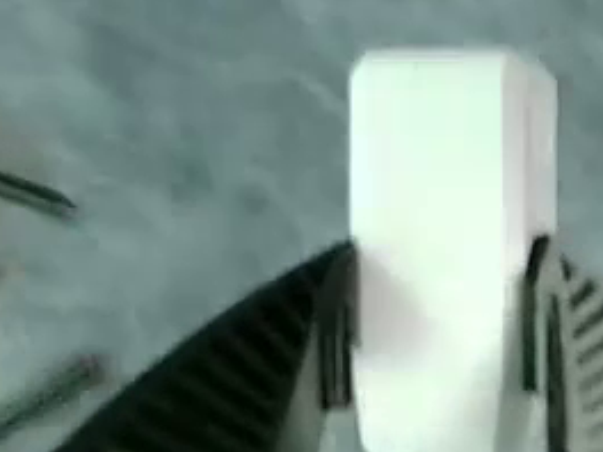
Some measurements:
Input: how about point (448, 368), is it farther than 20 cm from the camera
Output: No.
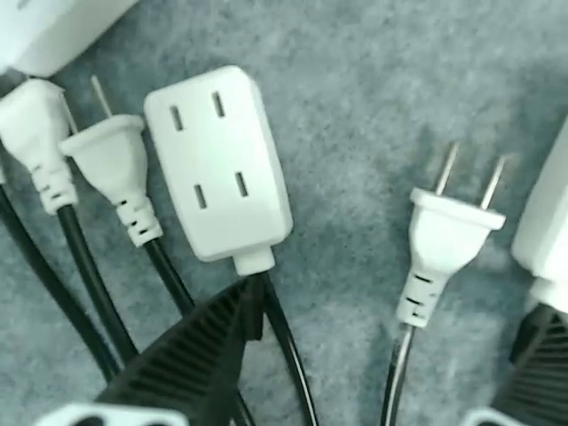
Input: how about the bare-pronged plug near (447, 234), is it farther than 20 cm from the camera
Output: No.
